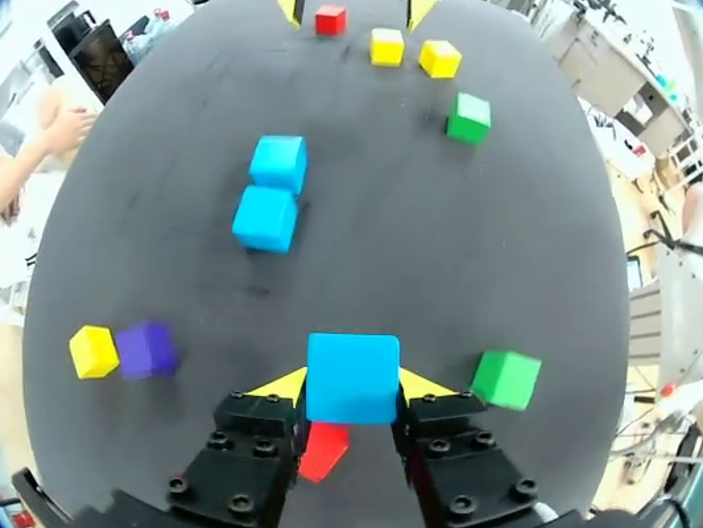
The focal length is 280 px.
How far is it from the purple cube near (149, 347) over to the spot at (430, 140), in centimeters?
My estimate is 25.8 cm.
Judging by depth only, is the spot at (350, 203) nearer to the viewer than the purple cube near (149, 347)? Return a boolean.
false
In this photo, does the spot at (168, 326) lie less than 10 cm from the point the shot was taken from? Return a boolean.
false
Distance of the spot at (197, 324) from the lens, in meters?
0.165 m.
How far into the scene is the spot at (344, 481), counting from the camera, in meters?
Its depth is about 0.140 m.
